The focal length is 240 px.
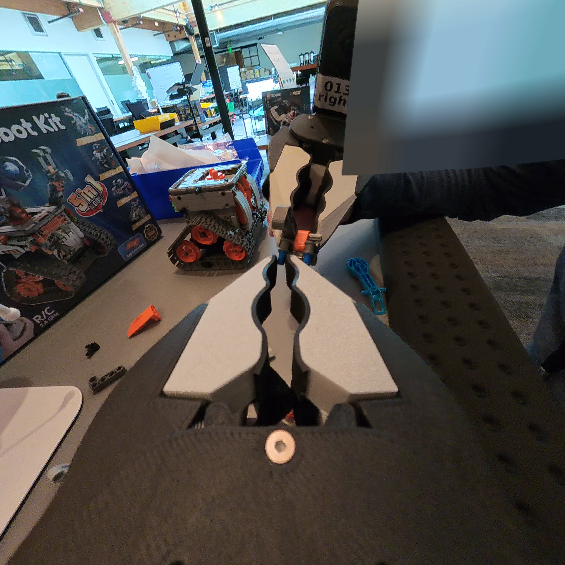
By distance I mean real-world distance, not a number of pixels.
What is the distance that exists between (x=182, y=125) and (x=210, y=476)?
118.08 inches

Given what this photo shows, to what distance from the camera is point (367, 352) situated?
7.5cm

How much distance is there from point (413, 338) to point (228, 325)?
18.7cm

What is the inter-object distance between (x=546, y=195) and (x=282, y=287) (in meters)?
0.346

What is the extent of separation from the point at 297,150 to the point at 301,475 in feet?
0.717

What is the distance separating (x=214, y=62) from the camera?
3.958ft

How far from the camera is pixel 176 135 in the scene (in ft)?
8.072

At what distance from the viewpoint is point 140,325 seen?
0.283 meters

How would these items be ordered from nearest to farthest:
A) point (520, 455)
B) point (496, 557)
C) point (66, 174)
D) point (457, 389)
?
point (496, 557)
point (520, 455)
point (457, 389)
point (66, 174)

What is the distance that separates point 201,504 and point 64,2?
877.6cm

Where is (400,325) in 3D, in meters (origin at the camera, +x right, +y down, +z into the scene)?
(0.113, 0.041, 0.226)

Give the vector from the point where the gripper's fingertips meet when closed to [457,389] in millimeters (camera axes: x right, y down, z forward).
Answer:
(128, 93, 21)

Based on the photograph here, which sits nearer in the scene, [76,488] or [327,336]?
[76,488]

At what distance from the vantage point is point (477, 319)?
214mm

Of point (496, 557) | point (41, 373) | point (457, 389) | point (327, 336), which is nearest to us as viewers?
point (496, 557)

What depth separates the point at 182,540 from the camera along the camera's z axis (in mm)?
38

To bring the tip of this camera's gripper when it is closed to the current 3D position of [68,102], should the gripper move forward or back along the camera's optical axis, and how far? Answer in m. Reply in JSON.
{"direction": "forward", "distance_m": 0.167}

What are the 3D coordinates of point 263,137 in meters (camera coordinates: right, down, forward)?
(-0.139, -1.078, 1.767)

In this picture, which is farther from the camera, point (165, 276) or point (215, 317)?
point (165, 276)

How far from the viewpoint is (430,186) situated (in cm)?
32.1

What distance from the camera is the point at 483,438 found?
149 mm

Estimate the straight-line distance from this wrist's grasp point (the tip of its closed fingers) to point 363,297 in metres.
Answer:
0.165

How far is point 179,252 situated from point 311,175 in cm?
24.0

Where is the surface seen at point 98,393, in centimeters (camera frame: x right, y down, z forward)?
(-18.1, 10.9, 23.3)

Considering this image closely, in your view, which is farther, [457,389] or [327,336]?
[457,389]

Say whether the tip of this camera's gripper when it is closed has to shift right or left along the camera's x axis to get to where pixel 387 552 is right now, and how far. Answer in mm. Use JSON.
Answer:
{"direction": "right", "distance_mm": 16}

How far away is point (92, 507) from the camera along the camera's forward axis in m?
0.041
